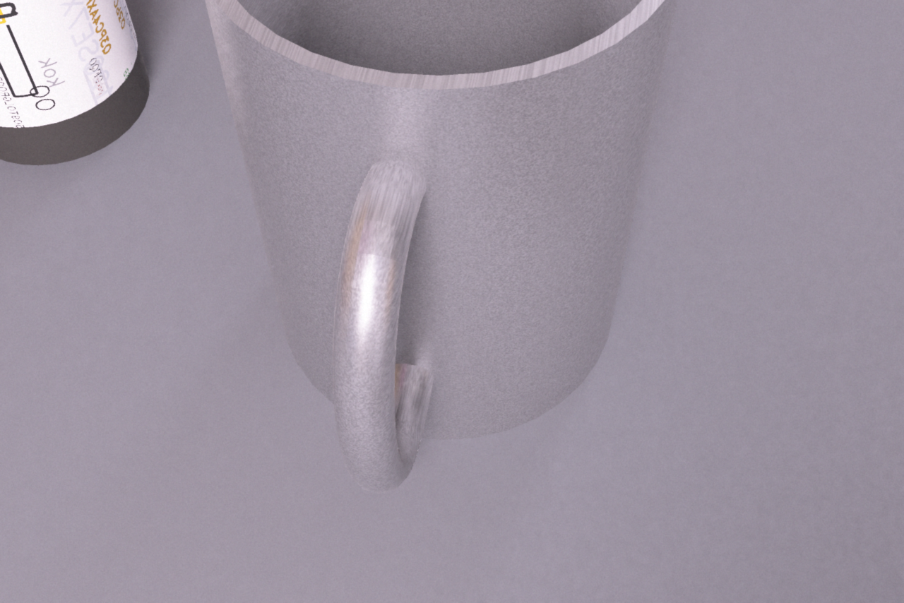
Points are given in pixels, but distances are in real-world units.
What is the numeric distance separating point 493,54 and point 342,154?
9.4 cm

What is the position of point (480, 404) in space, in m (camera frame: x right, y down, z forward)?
(0.006, 0.023, 0.240)

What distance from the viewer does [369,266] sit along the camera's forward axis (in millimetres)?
163

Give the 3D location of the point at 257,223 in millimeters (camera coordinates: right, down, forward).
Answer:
(-52, -21, 289)

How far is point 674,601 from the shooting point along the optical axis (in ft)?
0.752

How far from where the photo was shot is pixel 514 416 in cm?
24.9

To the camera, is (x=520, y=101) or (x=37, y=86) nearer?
(x=520, y=101)

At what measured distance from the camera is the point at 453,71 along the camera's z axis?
266 mm

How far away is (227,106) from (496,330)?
0.137m

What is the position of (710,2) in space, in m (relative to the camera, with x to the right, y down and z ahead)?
(0.081, -0.094, 0.339)

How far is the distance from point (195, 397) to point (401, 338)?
0.067 meters

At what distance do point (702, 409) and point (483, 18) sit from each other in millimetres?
105

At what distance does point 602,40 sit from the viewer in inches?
6.57

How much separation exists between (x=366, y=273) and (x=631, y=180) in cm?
6.8

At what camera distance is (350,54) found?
25.3 centimetres

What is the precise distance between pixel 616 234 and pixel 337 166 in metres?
0.065

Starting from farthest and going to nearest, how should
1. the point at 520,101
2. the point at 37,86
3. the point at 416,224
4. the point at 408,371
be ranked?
the point at 37,86 > the point at 408,371 > the point at 416,224 > the point at 520,101

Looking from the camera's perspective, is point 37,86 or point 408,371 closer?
point 408,371

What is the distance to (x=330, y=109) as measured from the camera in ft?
0.556

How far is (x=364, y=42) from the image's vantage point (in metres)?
0.253

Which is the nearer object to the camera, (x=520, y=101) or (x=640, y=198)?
(x=520, y=101)

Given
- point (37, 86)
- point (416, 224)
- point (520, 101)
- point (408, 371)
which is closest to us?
point (520, 101)

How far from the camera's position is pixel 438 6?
250 mm
